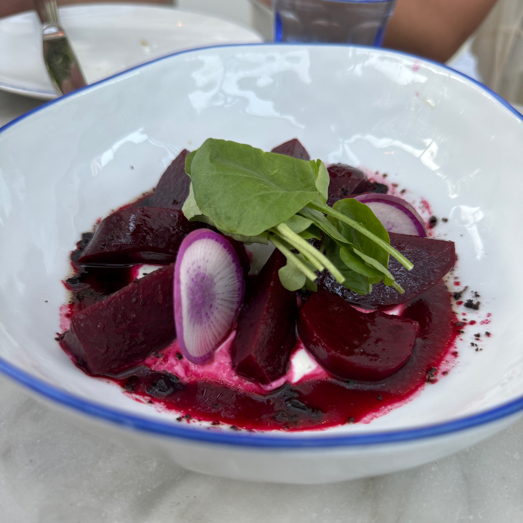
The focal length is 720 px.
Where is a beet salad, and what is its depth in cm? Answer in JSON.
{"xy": [271, 317], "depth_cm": 23.4}
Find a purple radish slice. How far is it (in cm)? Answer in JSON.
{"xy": [206, 293], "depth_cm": 23.1}
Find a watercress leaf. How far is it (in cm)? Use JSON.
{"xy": [249, 186], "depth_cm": 23.1}
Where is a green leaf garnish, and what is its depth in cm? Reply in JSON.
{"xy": [288, 215], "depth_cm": 21.9}
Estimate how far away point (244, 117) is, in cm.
33.0
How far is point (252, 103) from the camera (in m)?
0.331
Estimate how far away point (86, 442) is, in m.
0.222
